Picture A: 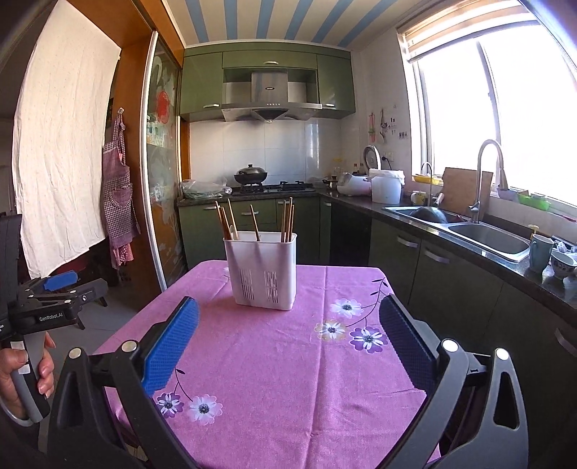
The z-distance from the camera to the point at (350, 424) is 20 cm.
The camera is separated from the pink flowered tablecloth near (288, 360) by 32 cm.
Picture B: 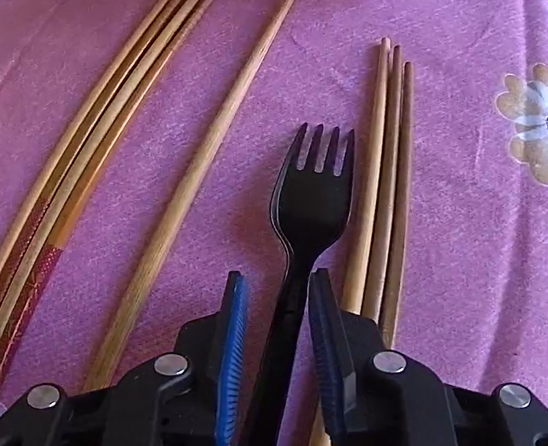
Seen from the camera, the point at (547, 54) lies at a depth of 16 cm.
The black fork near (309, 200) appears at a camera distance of 14 cm.
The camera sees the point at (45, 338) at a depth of 14 cm.
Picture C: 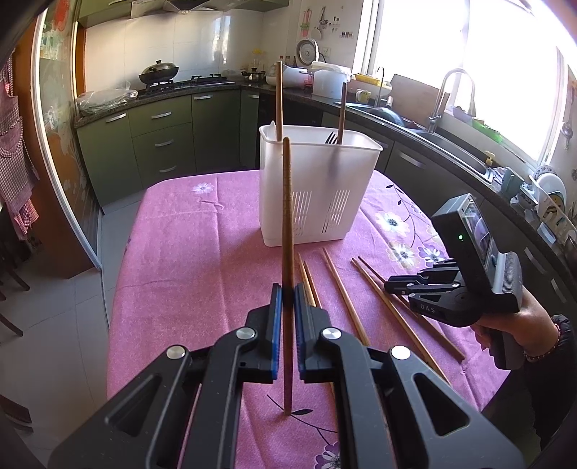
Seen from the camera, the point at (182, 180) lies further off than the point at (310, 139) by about 17 cm.
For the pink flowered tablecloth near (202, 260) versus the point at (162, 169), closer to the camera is the pink flowered tablecloth near (202, 260).
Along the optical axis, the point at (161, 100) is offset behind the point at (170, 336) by 92 cm.
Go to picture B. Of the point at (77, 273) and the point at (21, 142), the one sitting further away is the point at (21, 142).
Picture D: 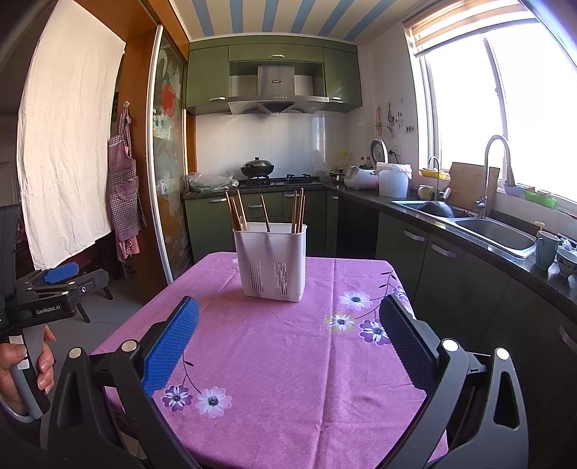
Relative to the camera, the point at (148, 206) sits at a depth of 124 cm.
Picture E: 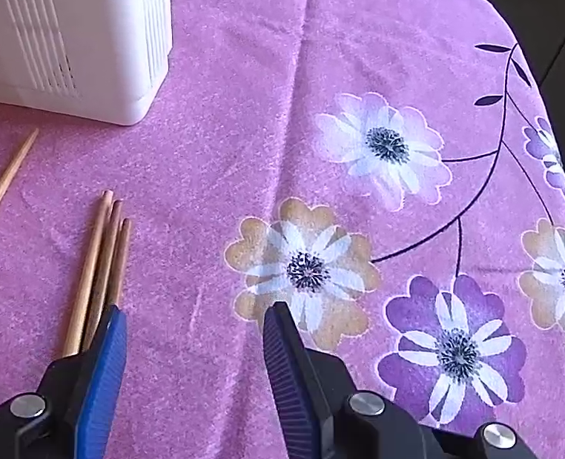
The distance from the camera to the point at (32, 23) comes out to 15 cm.
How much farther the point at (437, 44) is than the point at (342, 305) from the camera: 11 cm.
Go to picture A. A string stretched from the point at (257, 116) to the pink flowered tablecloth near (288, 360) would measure 219 cm.
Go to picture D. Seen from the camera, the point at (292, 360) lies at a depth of 31 cm.
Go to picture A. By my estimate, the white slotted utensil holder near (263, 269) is 44 cm from the camera.
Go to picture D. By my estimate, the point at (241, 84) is 198 cm from the camera.
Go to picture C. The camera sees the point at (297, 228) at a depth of 30 cm.
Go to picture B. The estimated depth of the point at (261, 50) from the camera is 17 cm.
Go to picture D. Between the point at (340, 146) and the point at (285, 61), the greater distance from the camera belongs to the point at (340, 146).
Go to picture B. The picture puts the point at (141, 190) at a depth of 16 cm.
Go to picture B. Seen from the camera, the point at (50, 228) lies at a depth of 16 cm.
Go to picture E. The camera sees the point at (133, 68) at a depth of 18 cm.
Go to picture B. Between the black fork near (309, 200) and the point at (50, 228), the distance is 11 cm.
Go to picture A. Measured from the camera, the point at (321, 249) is 207 cm away.
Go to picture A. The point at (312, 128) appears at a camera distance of 232 cm.
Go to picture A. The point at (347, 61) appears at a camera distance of 176 cm.
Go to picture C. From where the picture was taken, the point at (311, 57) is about 119 cm away.
